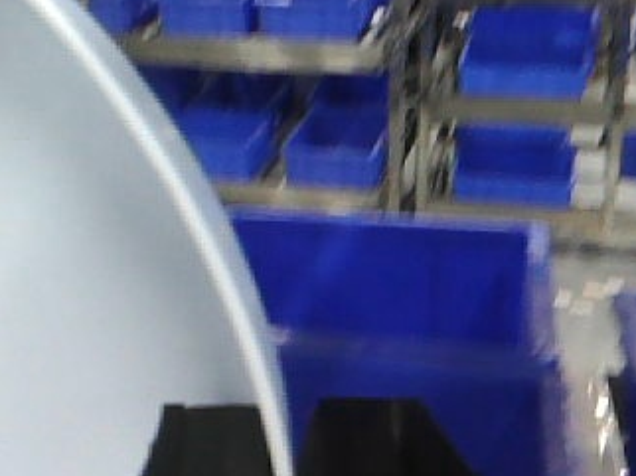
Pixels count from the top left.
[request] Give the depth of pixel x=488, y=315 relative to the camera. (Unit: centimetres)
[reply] 103.4 cm
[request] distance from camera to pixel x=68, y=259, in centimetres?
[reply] 14.3 cm
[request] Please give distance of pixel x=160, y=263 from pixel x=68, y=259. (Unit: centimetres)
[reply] 1.6 cm
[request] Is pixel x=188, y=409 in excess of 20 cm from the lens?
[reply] no
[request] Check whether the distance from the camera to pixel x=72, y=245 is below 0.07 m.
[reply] no
